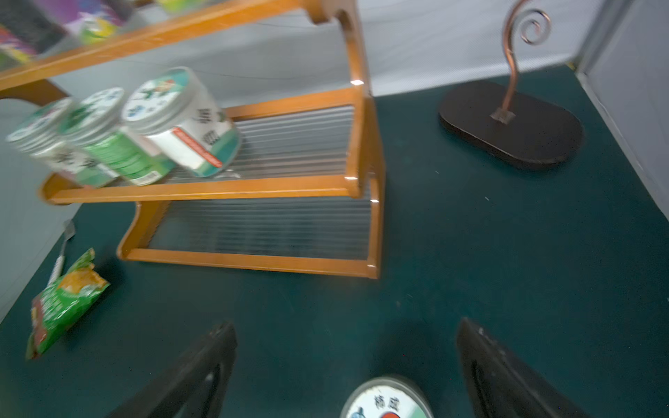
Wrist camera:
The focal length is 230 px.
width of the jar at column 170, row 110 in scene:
7.7 cm.
